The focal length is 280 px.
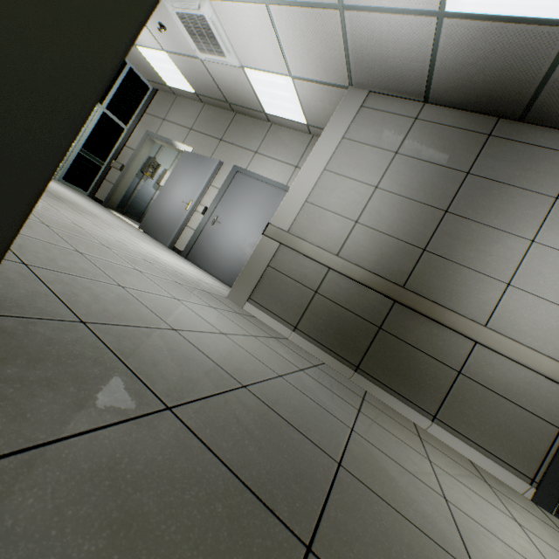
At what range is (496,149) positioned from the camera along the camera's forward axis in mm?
3018

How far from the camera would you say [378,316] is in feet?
10.0

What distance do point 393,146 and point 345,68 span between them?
1191 mm

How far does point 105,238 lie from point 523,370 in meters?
4.22

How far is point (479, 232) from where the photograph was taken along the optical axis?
290cm

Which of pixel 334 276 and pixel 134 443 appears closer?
pixel 134 443

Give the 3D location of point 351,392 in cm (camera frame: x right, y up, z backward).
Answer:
(63, -99, -244)

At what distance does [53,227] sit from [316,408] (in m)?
2.32

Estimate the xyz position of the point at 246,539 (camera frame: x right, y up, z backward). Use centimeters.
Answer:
(-7, -53, -57)

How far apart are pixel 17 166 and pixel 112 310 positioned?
1.01 metres

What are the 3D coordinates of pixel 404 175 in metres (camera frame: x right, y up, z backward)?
(1.48, 1.23, -3.29)

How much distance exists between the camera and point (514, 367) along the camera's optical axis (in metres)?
2.56

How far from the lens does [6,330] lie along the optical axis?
2.52 ft

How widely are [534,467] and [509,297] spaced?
1.46 meters

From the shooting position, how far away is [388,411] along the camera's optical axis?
2523 mm

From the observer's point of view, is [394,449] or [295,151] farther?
[295,151]

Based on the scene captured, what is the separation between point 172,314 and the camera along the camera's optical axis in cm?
174

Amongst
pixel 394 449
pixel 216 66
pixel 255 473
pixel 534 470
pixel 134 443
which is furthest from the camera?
pixel 216 66

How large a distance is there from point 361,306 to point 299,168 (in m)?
3.27

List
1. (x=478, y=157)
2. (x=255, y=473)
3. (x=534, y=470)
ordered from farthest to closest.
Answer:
1. (x=478, y=157)
2. (x=534, y=470)
3. (x=255, y=473)

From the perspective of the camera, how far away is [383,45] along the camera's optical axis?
3.02 metres

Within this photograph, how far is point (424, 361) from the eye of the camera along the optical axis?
9.22 ft
